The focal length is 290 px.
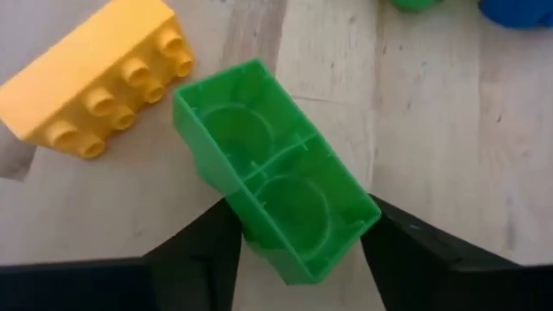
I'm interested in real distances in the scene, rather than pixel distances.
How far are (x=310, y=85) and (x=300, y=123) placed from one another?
0.171 feet

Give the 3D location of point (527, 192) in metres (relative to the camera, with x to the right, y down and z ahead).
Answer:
(0.109, 0.016, 0.123)

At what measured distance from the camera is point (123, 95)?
10.8 cm

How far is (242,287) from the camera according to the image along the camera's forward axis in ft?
0.372

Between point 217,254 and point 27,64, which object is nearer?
point 217,254

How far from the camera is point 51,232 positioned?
115mm

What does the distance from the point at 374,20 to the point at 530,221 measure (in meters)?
0.112

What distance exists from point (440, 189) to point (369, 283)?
0.050m

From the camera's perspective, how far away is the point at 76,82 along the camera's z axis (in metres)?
0.092

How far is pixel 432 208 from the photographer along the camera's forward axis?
0.395ft

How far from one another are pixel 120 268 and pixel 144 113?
0.102 metres

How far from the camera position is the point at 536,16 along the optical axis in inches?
4.94

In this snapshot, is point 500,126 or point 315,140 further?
point 500,126

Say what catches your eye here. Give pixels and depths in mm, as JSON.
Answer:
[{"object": "yellow brick", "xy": [93, 83], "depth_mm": 94}]

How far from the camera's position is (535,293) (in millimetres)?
42

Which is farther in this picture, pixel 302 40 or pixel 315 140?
pixel 302 40

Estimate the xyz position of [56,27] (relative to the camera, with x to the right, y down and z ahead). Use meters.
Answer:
(-0.101, -0.059, 0.130)

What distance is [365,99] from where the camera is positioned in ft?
0.421
